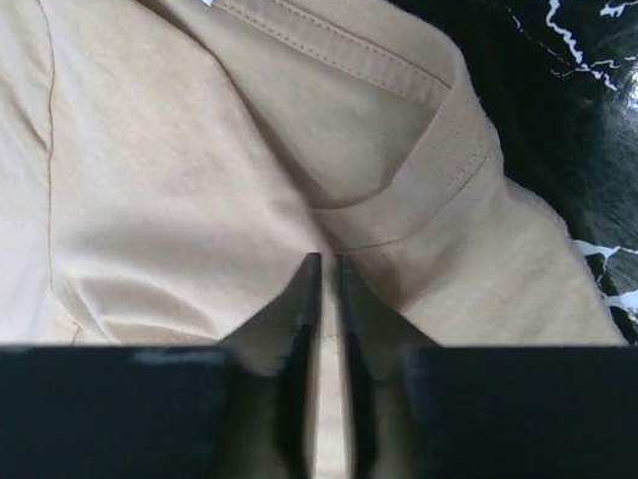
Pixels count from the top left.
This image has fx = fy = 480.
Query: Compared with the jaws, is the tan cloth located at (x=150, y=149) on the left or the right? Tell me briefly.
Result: That's left.
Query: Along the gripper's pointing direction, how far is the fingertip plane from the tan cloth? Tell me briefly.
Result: Around 6 centimeters to go.
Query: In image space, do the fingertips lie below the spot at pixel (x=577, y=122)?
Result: Yes.
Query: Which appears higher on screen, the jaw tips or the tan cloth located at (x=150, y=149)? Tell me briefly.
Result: The tan cloth located at (x=150, y=149) is higher in the shot.
